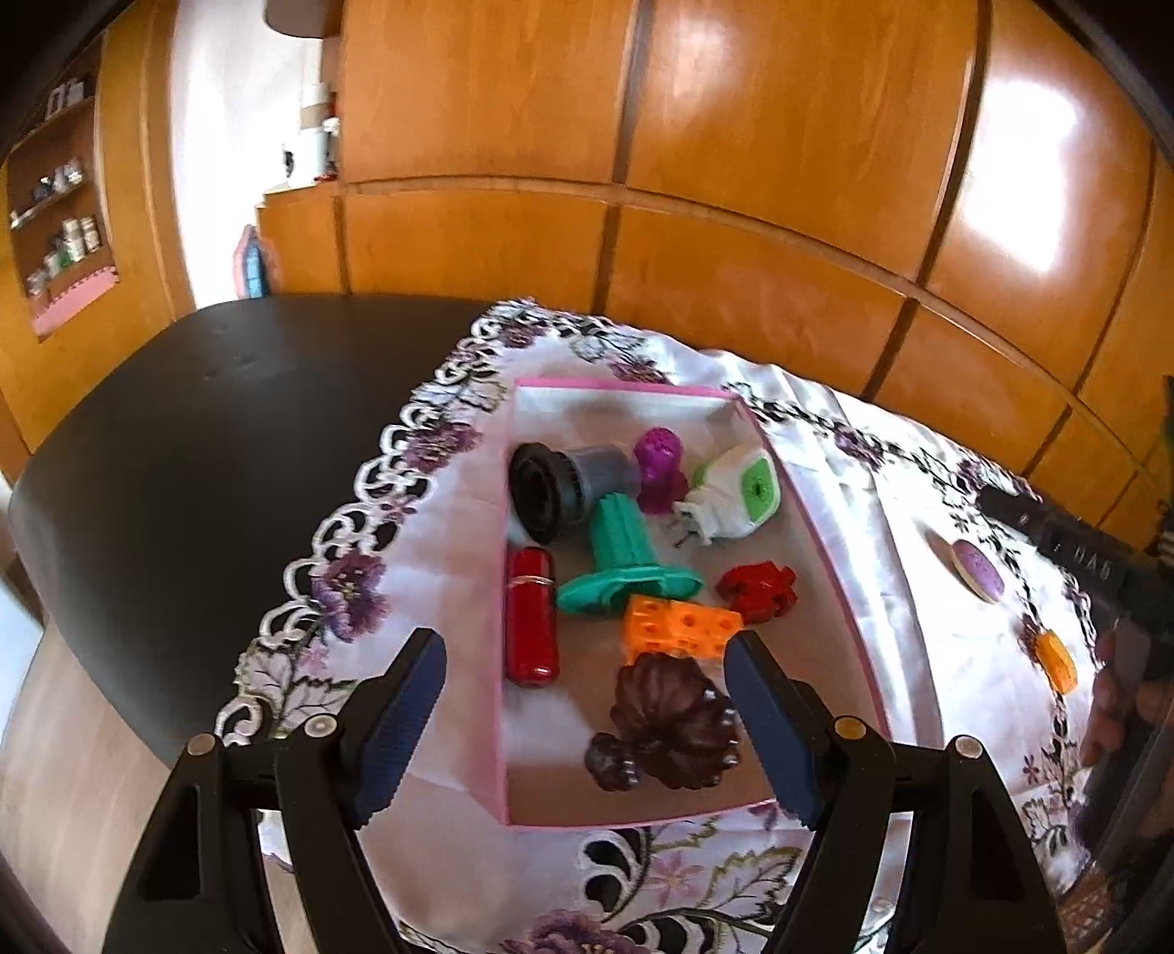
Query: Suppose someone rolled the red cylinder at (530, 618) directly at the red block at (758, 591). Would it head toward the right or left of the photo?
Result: Right.
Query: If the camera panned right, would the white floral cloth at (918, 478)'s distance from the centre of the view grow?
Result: No.
